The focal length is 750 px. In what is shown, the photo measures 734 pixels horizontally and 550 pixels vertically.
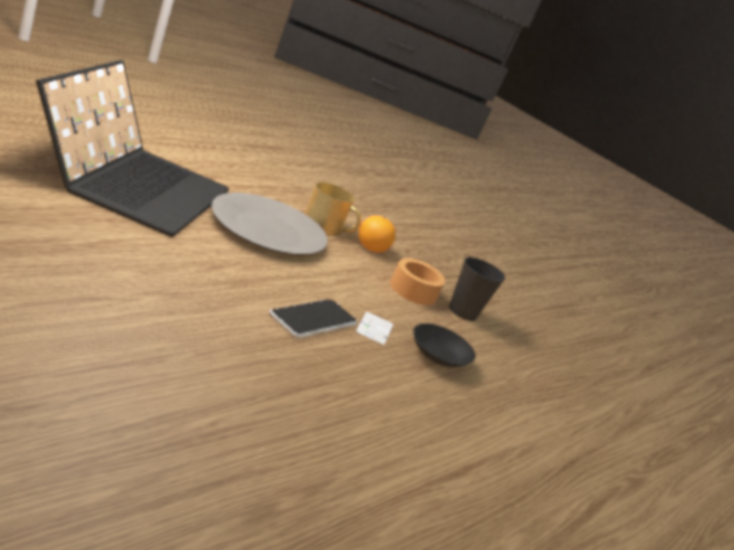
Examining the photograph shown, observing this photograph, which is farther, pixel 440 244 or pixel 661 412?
pixel 440 244

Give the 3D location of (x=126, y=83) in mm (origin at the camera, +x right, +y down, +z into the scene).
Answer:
(-498, -398, 1559)

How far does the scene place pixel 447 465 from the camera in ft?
3.506

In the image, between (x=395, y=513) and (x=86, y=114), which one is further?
(x=86, y=114)

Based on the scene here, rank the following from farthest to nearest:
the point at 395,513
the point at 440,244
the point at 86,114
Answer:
the point at 440,244 → the point at 86,114 → the point at 395,513

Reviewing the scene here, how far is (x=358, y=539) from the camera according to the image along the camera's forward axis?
878 mm

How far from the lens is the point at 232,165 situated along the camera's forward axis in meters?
1.769

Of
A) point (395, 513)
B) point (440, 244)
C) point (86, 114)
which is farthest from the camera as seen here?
point (440, 244)

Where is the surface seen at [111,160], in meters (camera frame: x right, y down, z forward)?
(-0.505, -0.226, 1.485)

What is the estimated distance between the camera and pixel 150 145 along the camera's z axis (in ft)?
5.526

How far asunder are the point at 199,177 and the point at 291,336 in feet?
1.795

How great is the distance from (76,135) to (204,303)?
1.437ft

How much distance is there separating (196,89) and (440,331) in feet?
3.985

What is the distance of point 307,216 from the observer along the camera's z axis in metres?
1.614

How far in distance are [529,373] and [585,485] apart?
0.973 feet

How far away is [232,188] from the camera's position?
64.87 inches

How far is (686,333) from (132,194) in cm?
143.9

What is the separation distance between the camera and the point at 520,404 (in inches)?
51.17

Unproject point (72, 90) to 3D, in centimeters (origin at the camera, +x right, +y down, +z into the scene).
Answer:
(-53.4, -33.4, 136.4)

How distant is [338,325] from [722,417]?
2.925 feet

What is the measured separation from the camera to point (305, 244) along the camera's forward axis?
151.8cm

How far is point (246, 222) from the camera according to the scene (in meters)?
1.512
